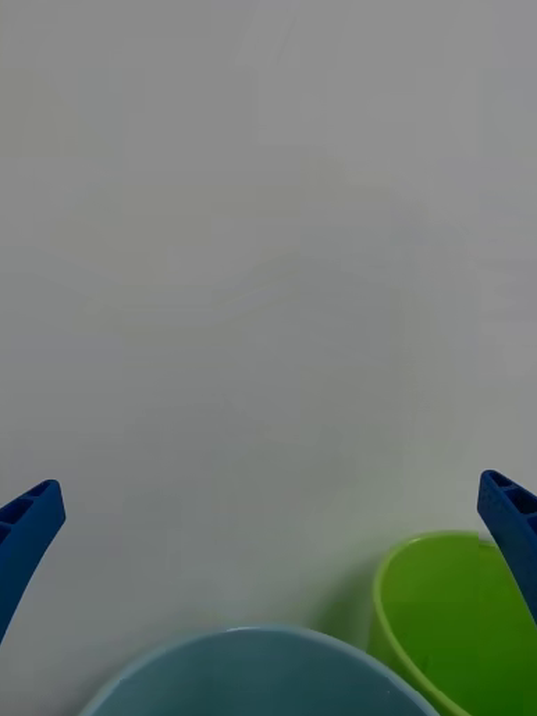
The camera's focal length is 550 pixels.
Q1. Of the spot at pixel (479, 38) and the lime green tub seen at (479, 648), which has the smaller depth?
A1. It's the spot at pixel (479, 38).

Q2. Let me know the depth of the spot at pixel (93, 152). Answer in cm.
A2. Roughly 20.6 centimeters from the viewpoint.

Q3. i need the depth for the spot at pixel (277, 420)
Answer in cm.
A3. 27.3 centimeters, roughly.

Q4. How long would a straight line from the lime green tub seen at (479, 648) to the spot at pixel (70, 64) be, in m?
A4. 0.420 meters

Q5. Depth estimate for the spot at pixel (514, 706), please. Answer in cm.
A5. 37.5 centimeters from the camera.

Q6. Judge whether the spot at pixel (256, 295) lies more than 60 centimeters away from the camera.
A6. No.

